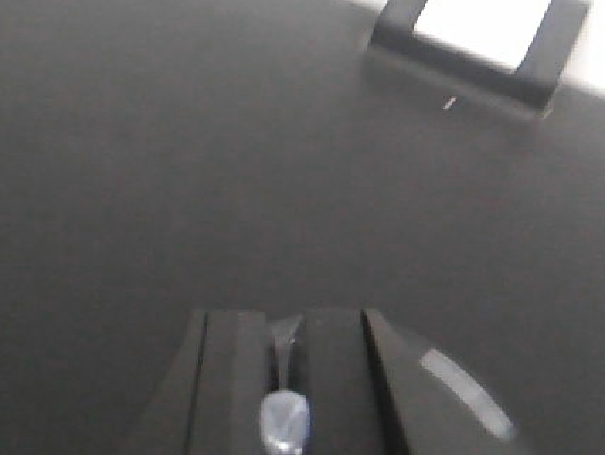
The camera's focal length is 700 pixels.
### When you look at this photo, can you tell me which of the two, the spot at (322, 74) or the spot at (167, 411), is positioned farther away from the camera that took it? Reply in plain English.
Checking the spot at (322, 74) against the spot at (167, 411), the farther from the camera turns out to be the spot at (322, 74).

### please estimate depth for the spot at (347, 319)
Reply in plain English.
In camera coordinates, the spot at (347, 319) has a depth of 11.1 centimeters.

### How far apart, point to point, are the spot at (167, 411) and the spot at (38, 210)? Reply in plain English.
The distance from the spot at (167, 411) to the spot at (38, 210) is 26.1 centimeters.

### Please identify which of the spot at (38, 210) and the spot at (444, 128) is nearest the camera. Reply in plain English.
Between the spot at (38, 210) and the spot at (444, 128), the lens is nearest to the spot at (38, 210).

